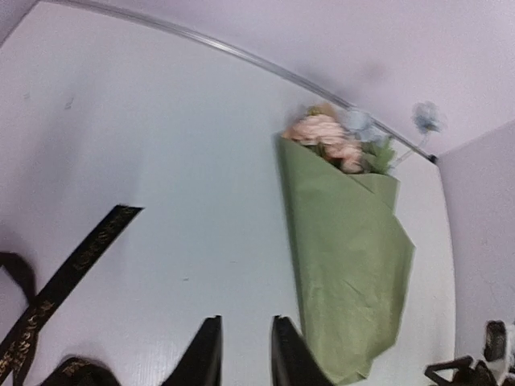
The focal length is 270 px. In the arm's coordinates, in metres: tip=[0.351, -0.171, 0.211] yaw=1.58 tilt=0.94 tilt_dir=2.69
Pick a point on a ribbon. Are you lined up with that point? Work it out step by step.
Ribbon: pixel (88, 251)
Going straight down, the gripper lands at: (148, 297)
Error right in the image ≈ -0.069 m
Error up in the image ≈ 0.043 m
Image right, in the arm's axes = (cos(yaw), sin(yaw)) = (cos(1.58), sin(1.58)) = (-0.009, 1.000)
Image up, in the arm's axes = (-sin(yaw), cos(yaw)) = (-1.000, -0.009)
Move = error right × image right + error up × image up = -0.069 × (-0.009, 1.000) + 0.043 × (-1.000, -0.009) = (-0.042, -0.069) m
Goal = tip + move = (0.351, -0.171) + (-0.042, -0.069) = (0.309, -0.240) m
Length of the move = √((-0.042)² + (-0.069)²) = 0.081 m
Lined up (within 0.02 m)? 0.081 ≥ 0.02, so no
